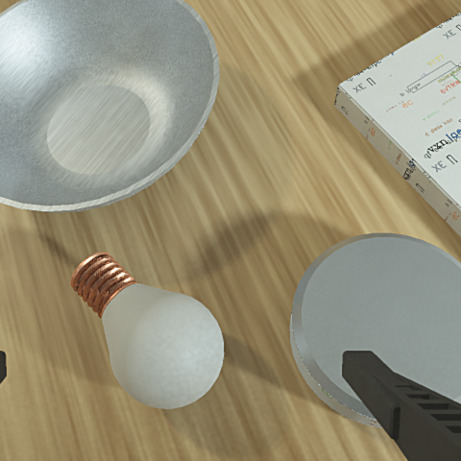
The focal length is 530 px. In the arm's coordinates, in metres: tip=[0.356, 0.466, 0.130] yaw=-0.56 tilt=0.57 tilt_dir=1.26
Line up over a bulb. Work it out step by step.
Bulb: pixel (152, 334)
Spot straight below the gripper: (211, 406)
Offset right in the picture ≈ -0.019 m
Offset up in the picture ≈ 0.023 m
Picture right, in the arm's axes = (cos(yaw), sin(yaw)) = (cos(-0.56), sin(-0.56)) = (0.847, -0.531)
Picture up, in the arm's axes = (-sin(yaw), cos(yaw)) = (0.531, 0.847)
Move = offset right · picture right + offset up · picture up = -0.019 · (0.847, -0.531) + 0.023 · (0.531, 0.847) = (-0.004, 0.030) m
Goal = tip + move = (0.356, 0.466) + (-0.004, 0.030) = (0.352, 0.496) m
Length of the move = √((-0.004)² + 0.030²) = 0.030 m
Already lined up (within 0.02 m)? 0.030 ≥ 0.02, so no
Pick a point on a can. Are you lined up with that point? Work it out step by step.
Can: pixel (392, 319)
Spot straight below the gripper: (211, 406)
Offset right in the picture ≈ 0.082 m
Offset up in the picture ≈ 0.030 m
Picture right, in the arm's axes = (cos(yaw), sin(yaw)) = (cos(-0.56), sin(-0.56)) = (0.847, -0.531)
Picture up, in the arm's axes = (-sin(yaw), cos(yaw)) = (0.531, 0.847)
Move = offset right · picture right + offset up · picture up = 0.082 · (0.847, -0.531) + 0.030 · (0.531, 0.847) = (0.085, -0.018) m
Goal = tip + move = (0.356, 0.466) + (0.085, -0.018) = (0.441, 0.448) m
Length of the move = √(0.085² + (-0.018)²) = 0.087 m
Lined up (within 0.02 m)? 0.087 ≥ 0.02, so no
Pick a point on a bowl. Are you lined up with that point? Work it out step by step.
Bowl: pixel (78, 100)
Spot straight below the gripper: (211, 406)
Offset right in the picture ≈ -0.082 m
Offset up in the picture ≈ 0.192 m
Picture right, in the arm's axes = (cos(yaw), sin(yaw)) = (cos(-0.56), sin(-0.56)) = (0.847, -0.531)
Picture up, in the arm's axes = (-sin(yaw), cos(yaw)) = (0.531, 0.847)
Move = offset right · picture right + offset up · picture up = -0.082 · (0.847, -0.531) + 0.192 · (0.531, 0.847) = (0.032, 0.206) m
Goal = tip + move = (0.356, 0.466) + (0.032, 0.206) = (0.388, 0.672) m
Length of the move = √(0.032² + 0.206²) = 0.208 m
Lined up (within 0.02 m)? 0.208 ≥ 0.02, so no
